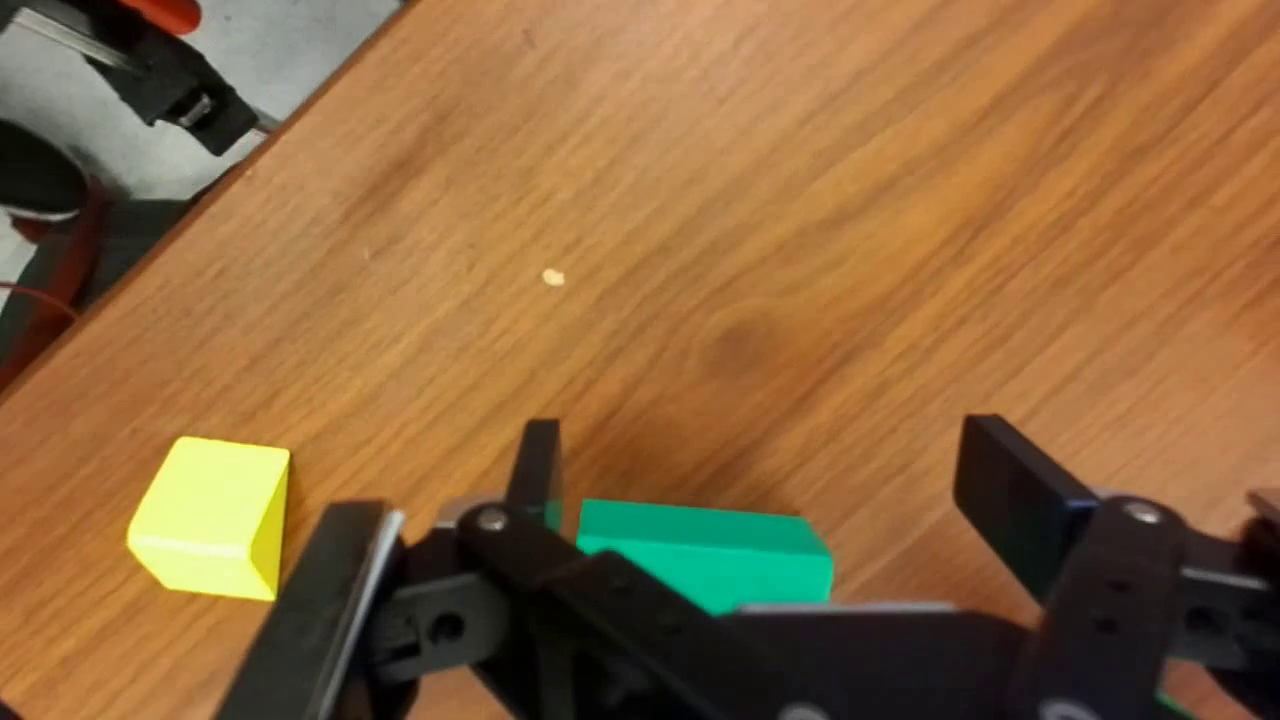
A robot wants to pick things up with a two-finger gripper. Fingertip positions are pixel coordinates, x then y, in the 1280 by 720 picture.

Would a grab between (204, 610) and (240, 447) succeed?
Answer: No

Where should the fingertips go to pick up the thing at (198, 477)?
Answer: [[121, 513], [323, 538]]

